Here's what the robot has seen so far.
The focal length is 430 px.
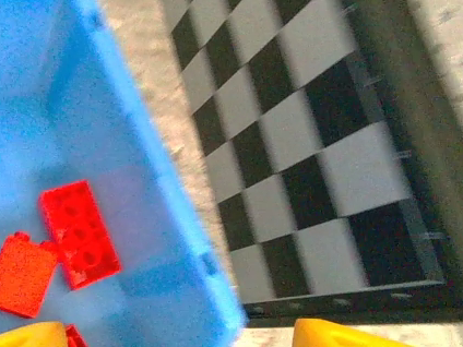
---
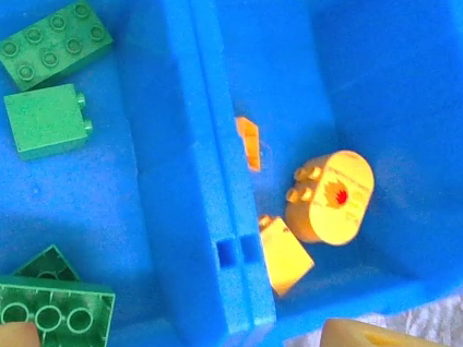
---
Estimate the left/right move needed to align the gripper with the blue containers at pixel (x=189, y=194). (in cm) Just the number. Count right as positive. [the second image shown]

0.5

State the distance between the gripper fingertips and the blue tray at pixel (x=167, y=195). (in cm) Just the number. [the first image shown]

11.8

